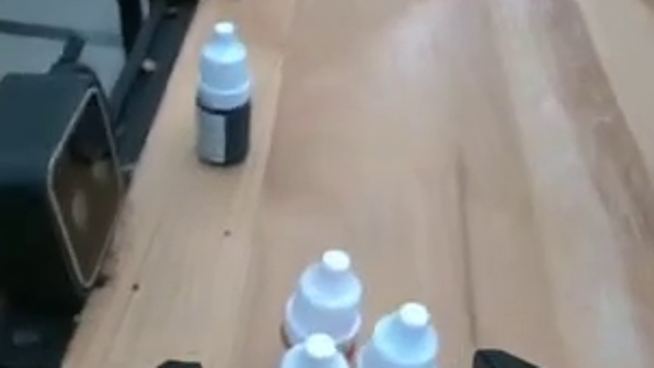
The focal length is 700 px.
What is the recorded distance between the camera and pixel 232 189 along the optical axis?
237mm

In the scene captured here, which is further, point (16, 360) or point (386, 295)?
point (386, 295)

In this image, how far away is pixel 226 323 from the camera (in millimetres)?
194

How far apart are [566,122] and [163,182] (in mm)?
162

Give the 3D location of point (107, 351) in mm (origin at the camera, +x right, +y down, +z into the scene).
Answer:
(-59, 45, 182)

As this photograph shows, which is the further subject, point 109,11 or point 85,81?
point 109,11

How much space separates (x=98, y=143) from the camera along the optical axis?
0.620 ft

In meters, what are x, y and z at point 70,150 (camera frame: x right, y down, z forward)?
(-0.064, -0.008, 0.171)

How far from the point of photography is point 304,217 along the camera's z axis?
23.0cm

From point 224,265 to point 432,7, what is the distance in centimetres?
19.5

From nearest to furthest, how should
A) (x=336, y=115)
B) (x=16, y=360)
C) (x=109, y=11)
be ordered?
1. (x=16, y=360)
2. (x=336, y=115)
3. (x=109, y=11)

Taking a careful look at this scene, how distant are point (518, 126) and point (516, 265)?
7.7cm

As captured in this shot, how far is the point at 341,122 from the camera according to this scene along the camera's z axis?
273mm

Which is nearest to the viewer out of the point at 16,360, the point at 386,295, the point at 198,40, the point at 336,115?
the point at 16,360

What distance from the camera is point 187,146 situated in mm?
251

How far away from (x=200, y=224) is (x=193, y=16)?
13.4 cm

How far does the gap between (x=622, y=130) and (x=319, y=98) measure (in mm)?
121

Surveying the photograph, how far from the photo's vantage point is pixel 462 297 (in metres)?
0.213

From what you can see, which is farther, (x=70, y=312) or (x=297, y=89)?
(x=297, y=89)

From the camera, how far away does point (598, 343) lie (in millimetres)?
206

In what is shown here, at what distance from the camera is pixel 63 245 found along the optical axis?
16.9 centimetres

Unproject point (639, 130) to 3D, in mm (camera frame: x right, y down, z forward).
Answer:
(123, -20, 291)

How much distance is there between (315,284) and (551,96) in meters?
0.185
